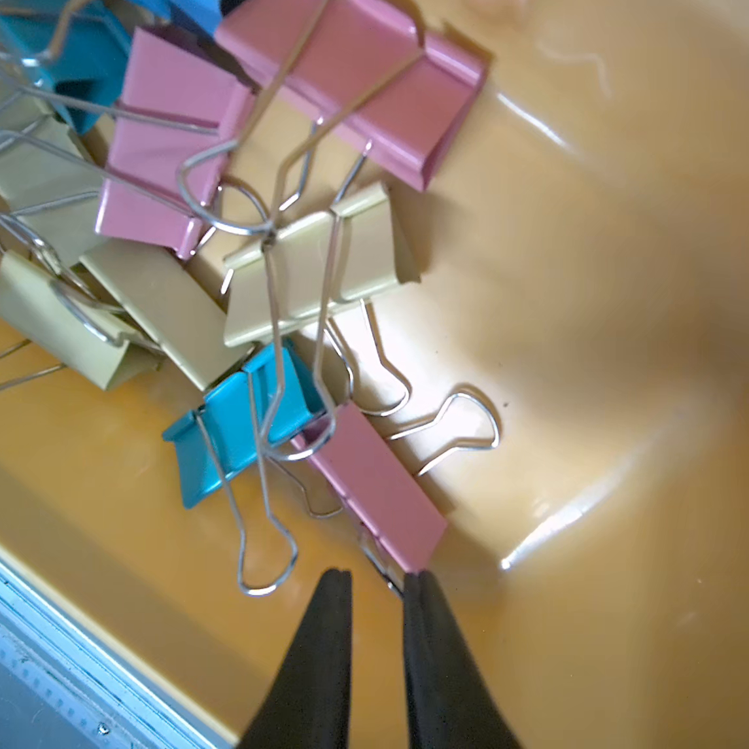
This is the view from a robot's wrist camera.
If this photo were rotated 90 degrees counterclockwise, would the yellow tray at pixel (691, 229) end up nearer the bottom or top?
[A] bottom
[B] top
[B] top
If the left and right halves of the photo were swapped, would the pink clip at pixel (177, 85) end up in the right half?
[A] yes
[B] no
[A] yes
